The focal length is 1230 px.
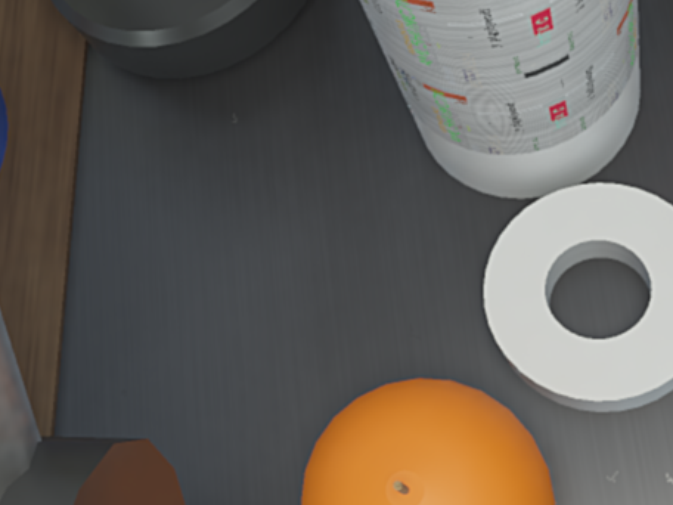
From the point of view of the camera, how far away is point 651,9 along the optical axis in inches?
16.90

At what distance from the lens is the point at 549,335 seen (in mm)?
385

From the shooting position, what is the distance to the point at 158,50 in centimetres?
43.7

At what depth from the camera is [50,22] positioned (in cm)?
48.6

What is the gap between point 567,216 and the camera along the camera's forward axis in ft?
1.295

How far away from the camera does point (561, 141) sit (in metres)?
0.378
